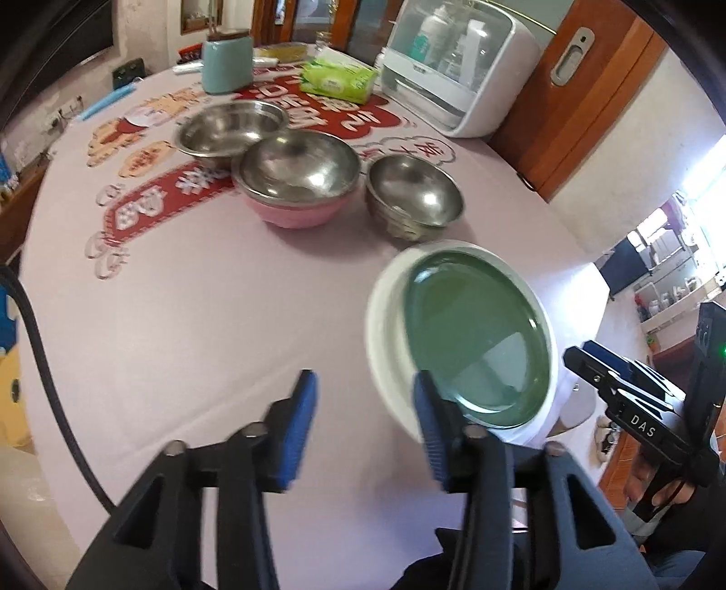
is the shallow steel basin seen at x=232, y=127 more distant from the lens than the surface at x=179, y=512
Yes
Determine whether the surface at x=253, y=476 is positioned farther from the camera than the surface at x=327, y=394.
No
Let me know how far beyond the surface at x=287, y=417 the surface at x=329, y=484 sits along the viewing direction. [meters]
0.107 m
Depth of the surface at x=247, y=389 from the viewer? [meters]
0.205 m
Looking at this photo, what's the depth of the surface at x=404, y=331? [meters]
0.209 m
